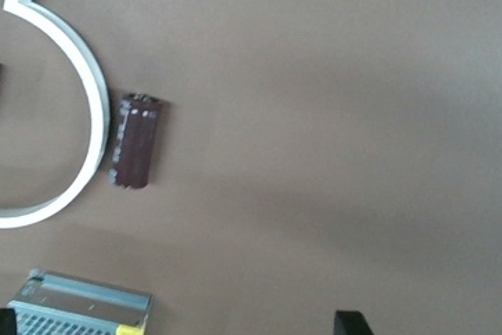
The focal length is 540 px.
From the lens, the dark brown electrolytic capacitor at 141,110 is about 36cm away.
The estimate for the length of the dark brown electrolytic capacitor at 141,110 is 6cm.
